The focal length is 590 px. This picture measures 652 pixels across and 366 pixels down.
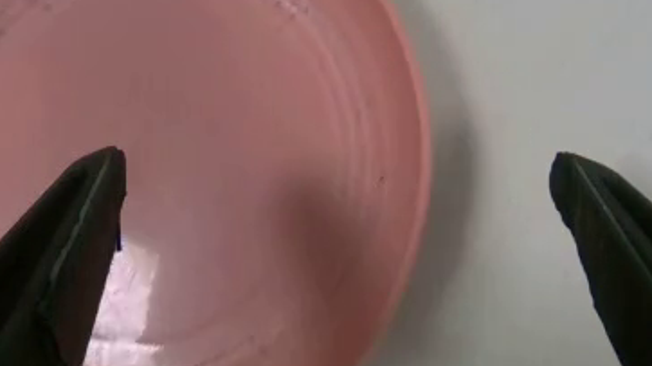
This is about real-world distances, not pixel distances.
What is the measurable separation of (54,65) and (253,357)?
125 mm

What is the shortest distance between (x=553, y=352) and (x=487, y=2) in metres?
0.12

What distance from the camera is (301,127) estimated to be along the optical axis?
0.646 feet

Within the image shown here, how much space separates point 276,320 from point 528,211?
8.8 centimetres

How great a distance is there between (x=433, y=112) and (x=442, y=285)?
5.8cm

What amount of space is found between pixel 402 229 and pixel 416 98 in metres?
0.04

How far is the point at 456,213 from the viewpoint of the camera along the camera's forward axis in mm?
195

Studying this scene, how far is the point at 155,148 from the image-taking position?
0.680 ft

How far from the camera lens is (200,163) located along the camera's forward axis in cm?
20.5

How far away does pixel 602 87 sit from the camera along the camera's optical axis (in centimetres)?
20.1

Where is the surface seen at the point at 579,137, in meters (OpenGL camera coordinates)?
(0.083, 0.015, -0.198)

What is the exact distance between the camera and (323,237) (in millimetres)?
190

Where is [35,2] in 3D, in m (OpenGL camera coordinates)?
(-0.103, 0.064, -0.204)

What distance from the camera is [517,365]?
185 mm

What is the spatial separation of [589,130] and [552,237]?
0.125 feet

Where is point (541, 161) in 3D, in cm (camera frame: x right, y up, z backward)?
(7.0, 0.7, -19.7)

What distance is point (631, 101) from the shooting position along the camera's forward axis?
0.20 m

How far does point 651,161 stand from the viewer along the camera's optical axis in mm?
195
